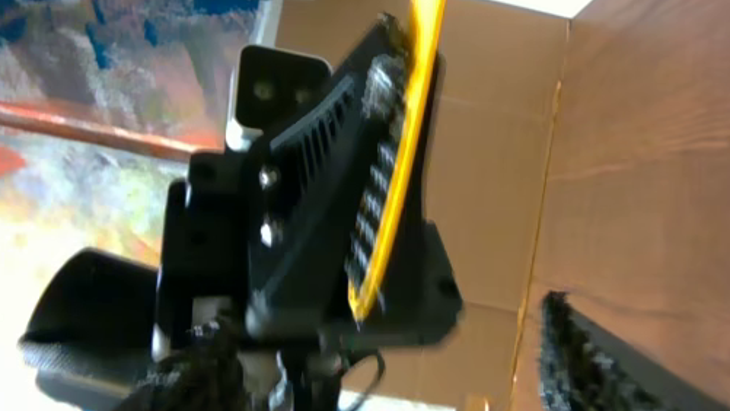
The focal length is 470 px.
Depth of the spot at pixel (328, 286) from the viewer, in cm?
roughly 12.9 centimetres

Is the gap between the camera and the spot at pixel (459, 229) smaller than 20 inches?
no

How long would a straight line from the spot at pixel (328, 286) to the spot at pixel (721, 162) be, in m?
roughly 0.524 metres

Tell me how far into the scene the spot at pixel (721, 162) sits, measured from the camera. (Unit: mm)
roughly 481 millimetres

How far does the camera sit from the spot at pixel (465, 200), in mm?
roughly 905 millimetres

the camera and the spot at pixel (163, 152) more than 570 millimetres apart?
yes

